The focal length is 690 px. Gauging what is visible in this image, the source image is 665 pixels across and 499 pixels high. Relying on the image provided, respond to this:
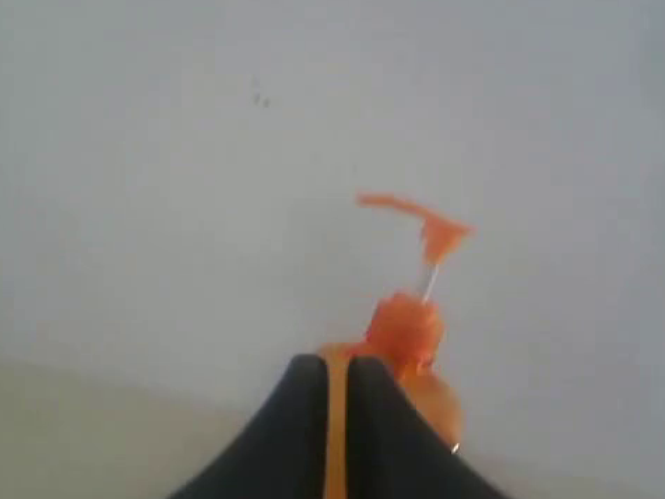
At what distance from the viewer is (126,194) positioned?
0.632 m

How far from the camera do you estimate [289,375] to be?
0.103 meters

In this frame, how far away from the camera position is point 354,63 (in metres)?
0.627

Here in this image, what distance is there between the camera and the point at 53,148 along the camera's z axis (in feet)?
1.999

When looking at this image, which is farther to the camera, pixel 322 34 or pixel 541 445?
pixel 541 445

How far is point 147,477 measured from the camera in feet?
1.772

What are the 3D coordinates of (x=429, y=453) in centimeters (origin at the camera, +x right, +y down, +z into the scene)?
(1.2, 2.5, 8.3)

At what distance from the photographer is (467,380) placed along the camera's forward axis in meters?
0.749

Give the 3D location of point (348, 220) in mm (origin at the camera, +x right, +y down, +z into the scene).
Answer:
(16, -29, 671)

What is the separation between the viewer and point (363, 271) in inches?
27.18

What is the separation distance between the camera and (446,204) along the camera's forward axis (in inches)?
26.81

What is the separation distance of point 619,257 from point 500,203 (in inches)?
5.93

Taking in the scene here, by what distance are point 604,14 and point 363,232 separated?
30.5 cm

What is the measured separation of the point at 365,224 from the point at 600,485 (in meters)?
0.429

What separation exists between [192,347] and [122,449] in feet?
0.463

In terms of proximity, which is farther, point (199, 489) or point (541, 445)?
point (541, 445)

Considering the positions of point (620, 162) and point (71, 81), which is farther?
point (620, 162)
